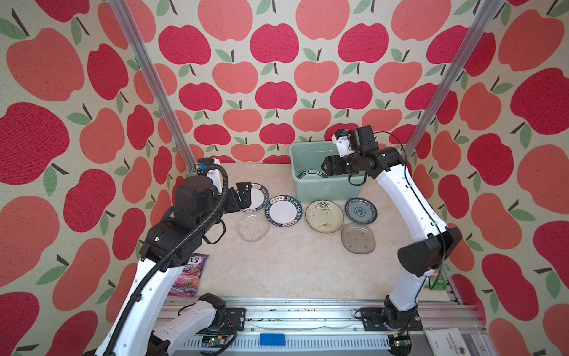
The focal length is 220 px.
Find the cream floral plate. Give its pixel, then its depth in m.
(325, 217), 1.016 m
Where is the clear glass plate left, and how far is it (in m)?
(255, 226), 0.991 m
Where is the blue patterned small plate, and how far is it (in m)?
(360, 209), 1.042 m
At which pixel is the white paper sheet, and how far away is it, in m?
(445, 341), 0.698 m
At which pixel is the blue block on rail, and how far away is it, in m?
(276, 339), 0.724 m
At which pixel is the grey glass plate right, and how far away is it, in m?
(356, 237), 0.955 m
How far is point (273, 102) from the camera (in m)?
0.998
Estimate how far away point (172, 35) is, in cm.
79.4
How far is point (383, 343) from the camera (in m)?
0.717
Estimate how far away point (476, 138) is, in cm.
77.7
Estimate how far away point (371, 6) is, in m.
0.747
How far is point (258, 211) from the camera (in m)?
1.035
